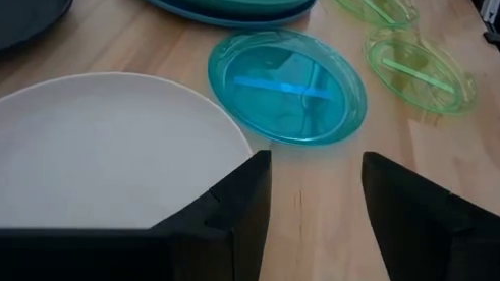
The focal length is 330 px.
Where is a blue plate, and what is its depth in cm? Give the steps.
Pixel: (287, 87)
Endpoints: (213, 49), (361, 123)
Apparent size = √((361 − 213)² + (123 − 49)²) = 165 px
Actual size ≈ 16.2 cm
Depth = focal length × actual size ÷ apparent size = 330 × 16.2 ÷ 165 = 32.4 cm
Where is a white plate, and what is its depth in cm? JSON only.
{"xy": [98, 150], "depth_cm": 22.3}
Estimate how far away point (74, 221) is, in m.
0.190
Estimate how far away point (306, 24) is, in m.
0.414
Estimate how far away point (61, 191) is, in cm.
19.9
